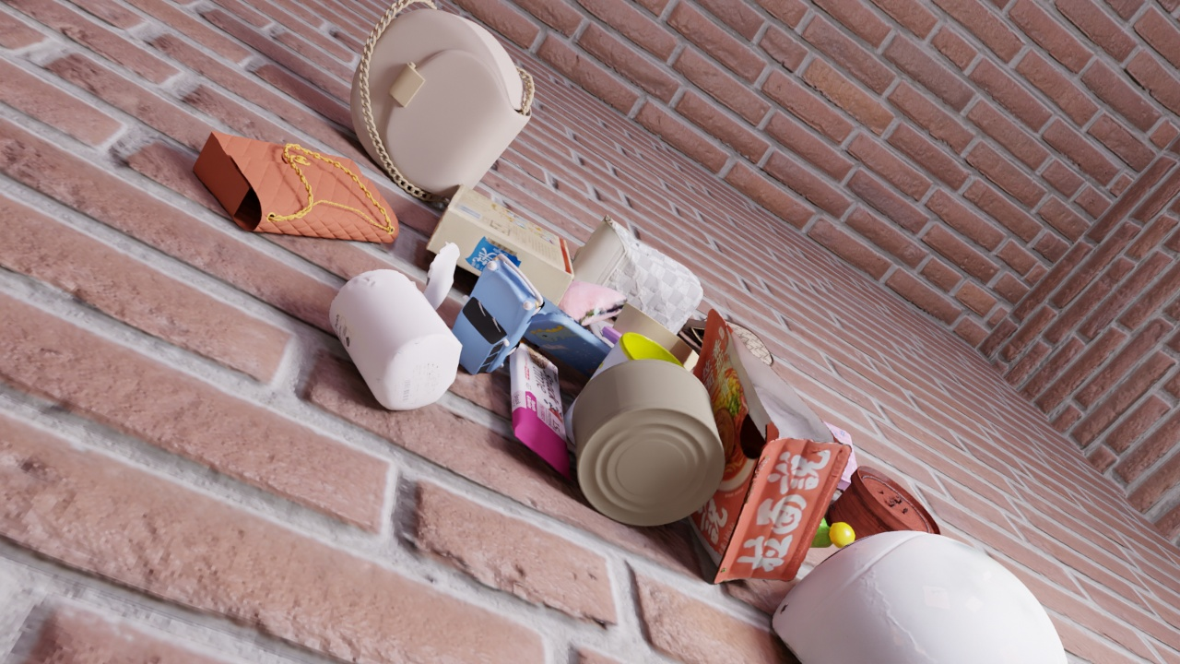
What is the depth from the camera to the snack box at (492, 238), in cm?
98.2
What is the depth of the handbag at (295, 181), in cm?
83.0
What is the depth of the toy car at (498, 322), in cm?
74.9
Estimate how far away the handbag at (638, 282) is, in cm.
114.7
